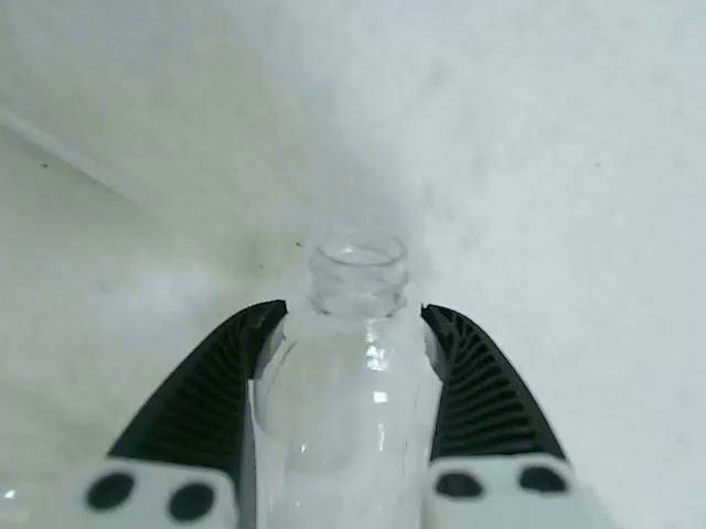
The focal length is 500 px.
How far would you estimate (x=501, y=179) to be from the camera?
0.423 feet

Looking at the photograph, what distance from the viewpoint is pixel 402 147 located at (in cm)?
12.5

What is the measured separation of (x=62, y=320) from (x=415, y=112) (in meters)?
0.113

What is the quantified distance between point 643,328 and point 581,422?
0.118 feet

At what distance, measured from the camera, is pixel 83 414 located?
15.3cm

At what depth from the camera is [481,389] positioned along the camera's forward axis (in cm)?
9.9

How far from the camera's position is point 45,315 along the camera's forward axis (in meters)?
0.140

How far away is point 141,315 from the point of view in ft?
0.463

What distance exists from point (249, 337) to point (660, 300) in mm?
116

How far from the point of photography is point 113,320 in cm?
14.2

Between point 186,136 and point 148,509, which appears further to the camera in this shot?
point 186,136

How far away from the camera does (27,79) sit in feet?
0.384

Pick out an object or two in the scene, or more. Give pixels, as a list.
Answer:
- bottle (342, 407)

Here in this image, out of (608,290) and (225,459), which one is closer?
(225,459)

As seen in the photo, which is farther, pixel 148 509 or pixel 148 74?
pixel 148 74

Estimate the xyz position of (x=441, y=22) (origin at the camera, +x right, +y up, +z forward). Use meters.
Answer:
(0.018, 0.056, 0.115)

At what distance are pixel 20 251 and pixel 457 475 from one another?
0.410ft

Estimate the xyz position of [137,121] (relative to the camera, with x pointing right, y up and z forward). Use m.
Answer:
(-0.055, 0.035, 0.122)
